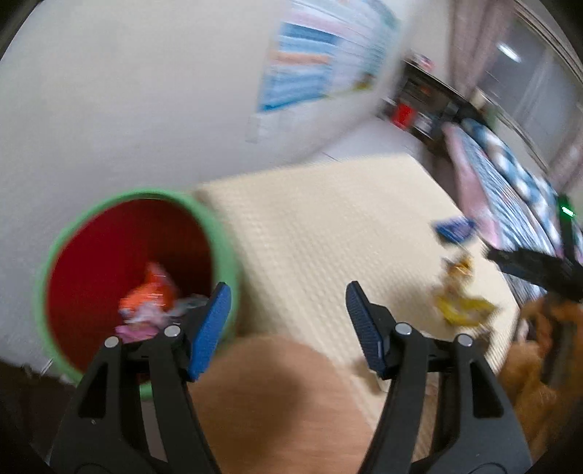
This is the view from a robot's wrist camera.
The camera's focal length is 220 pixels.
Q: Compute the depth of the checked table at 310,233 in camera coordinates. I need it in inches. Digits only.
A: 12
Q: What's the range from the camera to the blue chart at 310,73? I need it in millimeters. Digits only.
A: 646
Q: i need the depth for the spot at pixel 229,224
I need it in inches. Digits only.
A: 11
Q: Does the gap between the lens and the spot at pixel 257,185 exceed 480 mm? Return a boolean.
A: False
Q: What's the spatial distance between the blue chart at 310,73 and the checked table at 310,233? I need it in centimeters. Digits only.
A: 65
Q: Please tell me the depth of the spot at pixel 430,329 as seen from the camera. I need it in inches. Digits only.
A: 10
